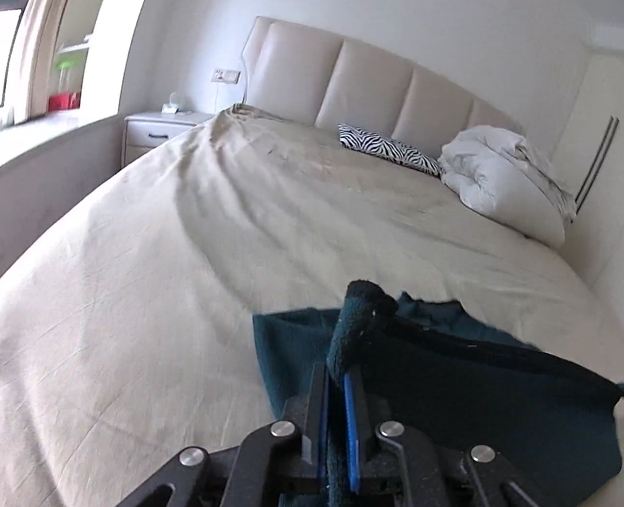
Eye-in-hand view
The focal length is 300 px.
**how much behind the point at 481,259 is the point at 546,191
(in feet) Leave out the unit.**
1.2

**Guess how far the point at 556,301 is from the lens. (in feet) Leave out the unit.**
2.0

**If you measured straight from the point at 163,75 to the bed near 138,273 with a ruler, what would you get? (in feet) Leave out the unit.**
6.4

**Camera-to-bed near 138,273 range? (in feet) Leave out the unit.**
0.9

